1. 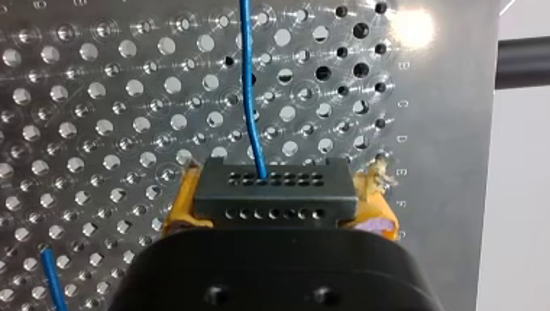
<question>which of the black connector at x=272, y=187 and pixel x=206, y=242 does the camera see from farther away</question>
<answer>black connector at x=272, y=187</answer>
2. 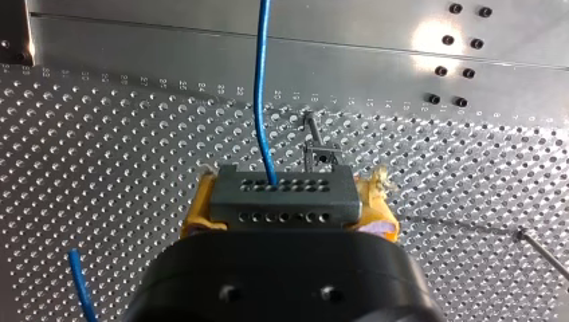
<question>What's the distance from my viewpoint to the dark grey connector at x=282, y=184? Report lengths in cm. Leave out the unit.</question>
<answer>12.4</answer>
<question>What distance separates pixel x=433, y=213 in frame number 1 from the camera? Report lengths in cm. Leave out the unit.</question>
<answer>26.1</answer>
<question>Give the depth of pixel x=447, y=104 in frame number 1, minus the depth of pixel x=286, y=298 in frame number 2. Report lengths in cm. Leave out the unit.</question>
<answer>16.7</answer>
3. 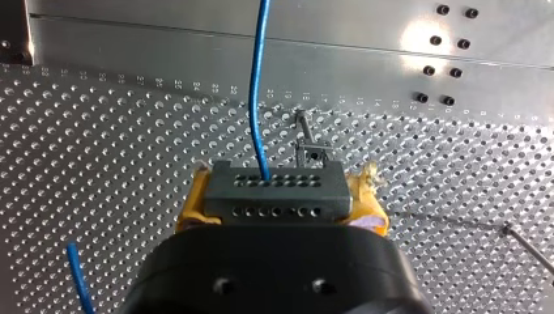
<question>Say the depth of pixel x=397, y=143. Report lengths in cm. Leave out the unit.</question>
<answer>45.6</answer>
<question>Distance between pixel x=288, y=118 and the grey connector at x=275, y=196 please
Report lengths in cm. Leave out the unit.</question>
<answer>33.3</answer>
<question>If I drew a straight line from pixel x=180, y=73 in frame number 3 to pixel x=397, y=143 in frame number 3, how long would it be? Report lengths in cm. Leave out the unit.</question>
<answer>25.5</answer>
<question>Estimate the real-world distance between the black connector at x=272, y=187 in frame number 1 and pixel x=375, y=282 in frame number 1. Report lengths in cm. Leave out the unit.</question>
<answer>5.2</answer>
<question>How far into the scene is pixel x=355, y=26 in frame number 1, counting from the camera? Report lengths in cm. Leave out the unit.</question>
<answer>22.8</answer>
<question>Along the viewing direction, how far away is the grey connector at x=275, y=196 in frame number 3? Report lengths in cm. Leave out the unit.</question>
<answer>11.7</answer>
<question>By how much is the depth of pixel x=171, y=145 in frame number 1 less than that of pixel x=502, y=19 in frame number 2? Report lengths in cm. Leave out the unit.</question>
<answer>15.9</answer>
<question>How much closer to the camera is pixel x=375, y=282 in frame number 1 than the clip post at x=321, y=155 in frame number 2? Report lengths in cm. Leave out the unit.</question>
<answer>26.3</answer>
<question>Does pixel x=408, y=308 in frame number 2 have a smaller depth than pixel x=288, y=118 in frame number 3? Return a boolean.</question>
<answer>true</answer>
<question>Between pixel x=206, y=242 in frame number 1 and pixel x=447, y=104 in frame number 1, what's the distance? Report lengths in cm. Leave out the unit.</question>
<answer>19.4</answer>
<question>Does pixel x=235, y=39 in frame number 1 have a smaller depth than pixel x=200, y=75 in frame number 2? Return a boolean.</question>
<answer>true</answer>
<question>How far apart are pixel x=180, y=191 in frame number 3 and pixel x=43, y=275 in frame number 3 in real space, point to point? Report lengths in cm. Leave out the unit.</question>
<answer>22.7</answer>
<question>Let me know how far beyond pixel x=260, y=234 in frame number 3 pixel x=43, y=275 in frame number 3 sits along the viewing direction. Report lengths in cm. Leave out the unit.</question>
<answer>43.3</answer>
